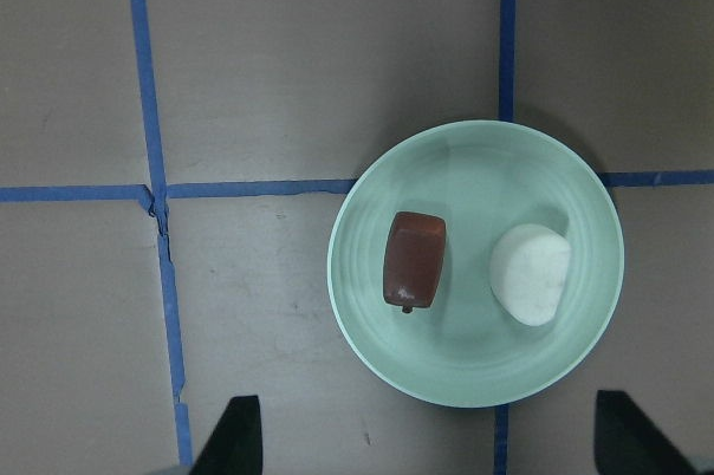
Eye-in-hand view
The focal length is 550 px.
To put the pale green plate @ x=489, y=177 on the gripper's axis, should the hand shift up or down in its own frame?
Up

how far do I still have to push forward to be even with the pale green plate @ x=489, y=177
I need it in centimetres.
Approximately 22.2 cm

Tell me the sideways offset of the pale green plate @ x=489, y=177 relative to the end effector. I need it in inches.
Right 2.4 in

